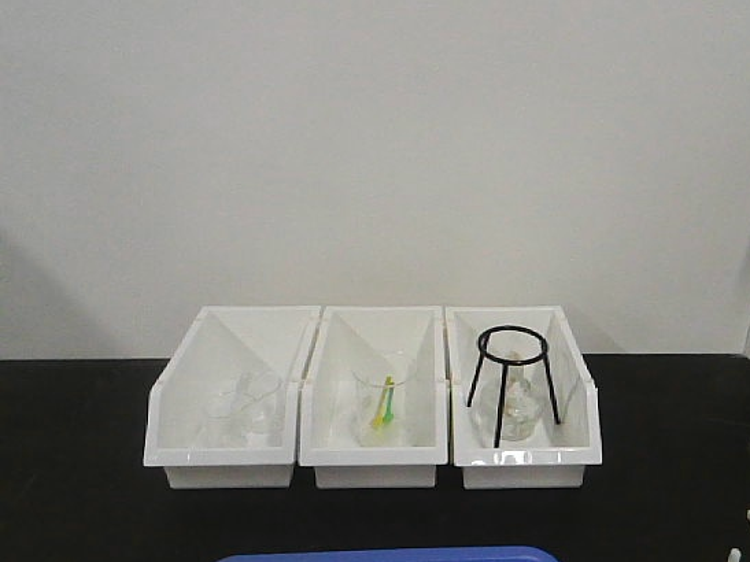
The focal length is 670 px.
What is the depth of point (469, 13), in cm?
79.8
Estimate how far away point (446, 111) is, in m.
0.84
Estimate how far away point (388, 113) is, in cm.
84.6
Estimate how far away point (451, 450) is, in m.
0.71
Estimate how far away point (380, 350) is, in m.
0.90
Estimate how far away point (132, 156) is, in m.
0.87
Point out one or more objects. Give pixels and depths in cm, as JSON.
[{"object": "glass beakers in left bin", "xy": [248, 413], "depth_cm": 83.3}, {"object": "black metal tripod stand", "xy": [483, 340], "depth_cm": 88.9}, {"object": "yellow green plastic spoons", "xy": [384, 414], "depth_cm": 82.1}, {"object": "glass beaker in middle bin", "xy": [372, 377], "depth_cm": 90.6}, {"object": "glass flask under tripod", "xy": [510, 409], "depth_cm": 81.0}]
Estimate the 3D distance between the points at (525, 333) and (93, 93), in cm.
62.0
